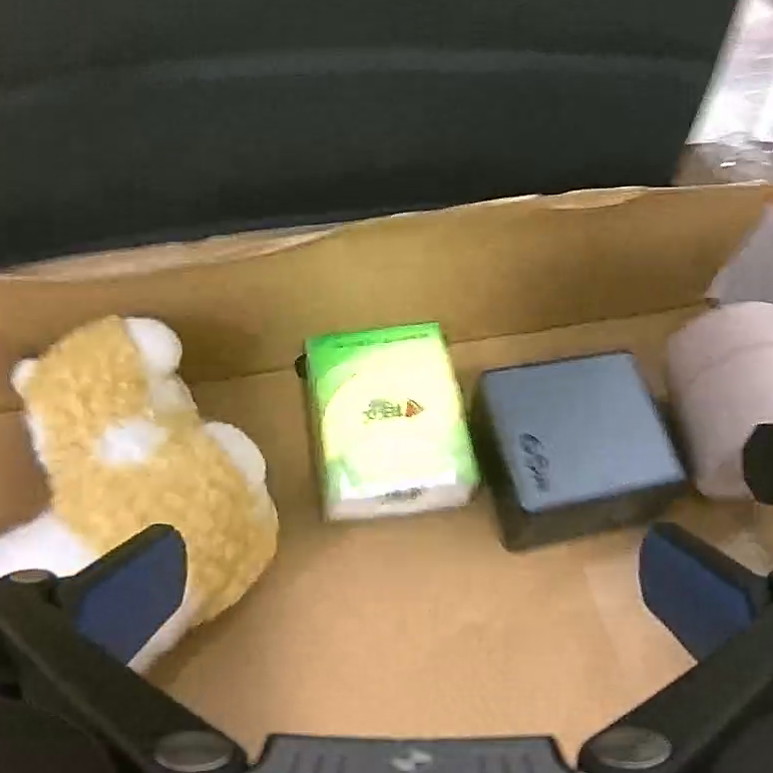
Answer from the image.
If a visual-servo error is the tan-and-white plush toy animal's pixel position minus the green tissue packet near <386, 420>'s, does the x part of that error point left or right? left
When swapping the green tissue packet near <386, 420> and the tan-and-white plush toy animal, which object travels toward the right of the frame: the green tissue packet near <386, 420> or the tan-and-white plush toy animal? the tan-and-white plush toy animal
